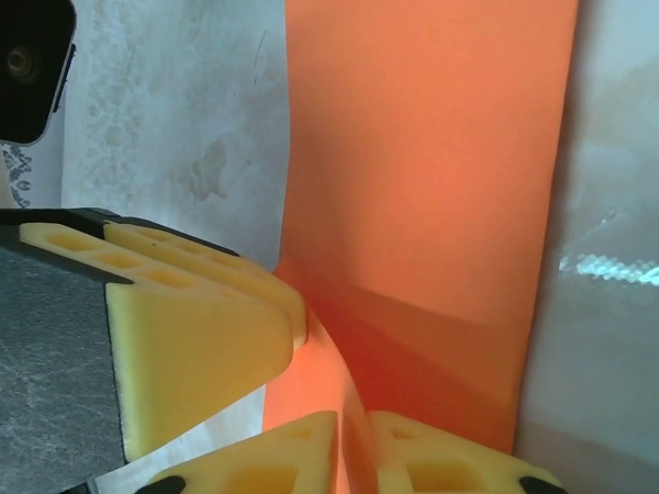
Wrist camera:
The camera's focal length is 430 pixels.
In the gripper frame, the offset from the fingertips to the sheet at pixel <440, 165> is 2 cm to the right, 5 cm up and 2 cm forward.
